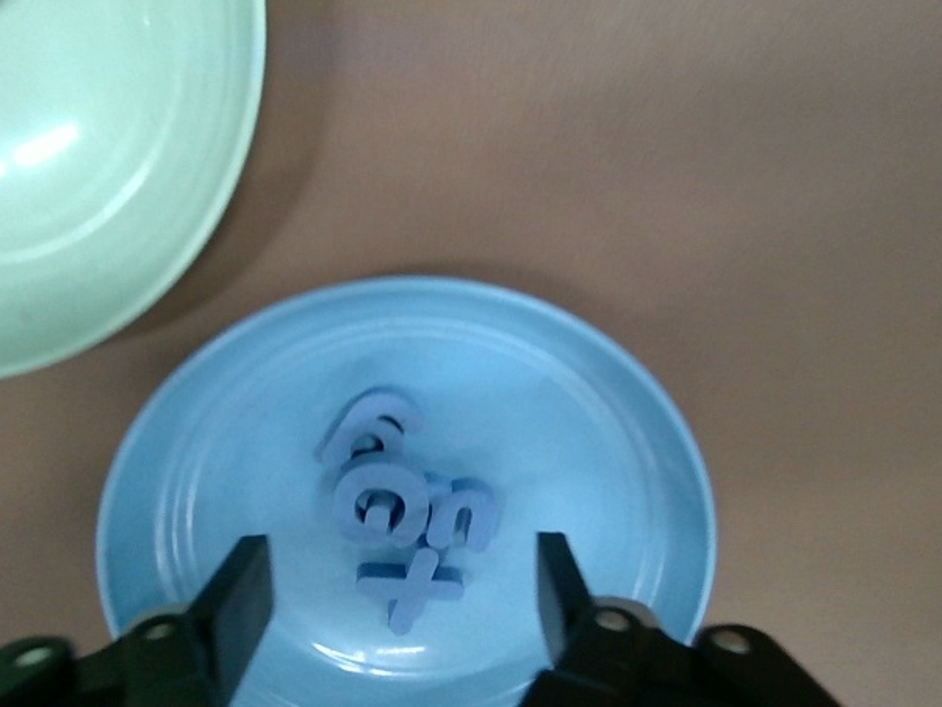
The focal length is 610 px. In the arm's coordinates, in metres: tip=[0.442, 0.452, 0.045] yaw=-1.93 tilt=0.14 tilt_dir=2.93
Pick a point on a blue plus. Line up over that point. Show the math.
Blue plus: pixel (418, 582)
Spot straight below the gripper: (408, 486)
Error right in the picture: about 0.003 m
Error up in the picture: about -0.036 m
Picture right, in the arm's axes = (cos(yaw), sin(yaw)) = (cos(-1.93), sin(-1.93)) = (-0.352, -0.936)
Picture up, in the arm's axes = (-sin(yaw), cos(yaw)) = (0.936, -0.352)
Move = error right * picture right + error up * picture up = 0.003 * (-0.352, -0.936) + (-0.036) * (0.936, -0.352) = (-0.035, 0.010) m
Goal = tip + move = (0.442, 0.452) + (-0.035, 0.010) = (0.407, 0.462) m
Distance to move = sqrt((-0.035)^2 + 0.010^2) = 0.036 m
Lined up before the move (within 0.02 m)? 0.036 >= 0.02, so no
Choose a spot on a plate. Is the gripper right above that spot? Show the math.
Plate: pixel (537, 409)
Spot straight below the gripper: (408, 486)
Error right in the picture: about 0.043 m
Error up in the picture: about 0.024 m
Picture right, in the arm's axes = (cos(yaw), sin(yaw)) = (cos(-1.93), sin(-1.93)) = (-0.352, -0.936)
Picture up, in the arm's axes = (-sin(yaw), cos(yaw)) = (0.936, -0.352)
Move = error right * picture right + error up * picture up = 0.043 * (-0.352, -0.936) + 0.024 * (0.936, -0.352) = (0.007, -0.049) m
Goal = tip + move = (0.442, 0.452) + (0.007, -0.049) = (0.449, 0.403) m
Distance to move = sqrt(0.007^2 + (-0.049)^2) = 0.049 m
Lined up (within 0.02 m)? 0.049 >= 0.02, so no
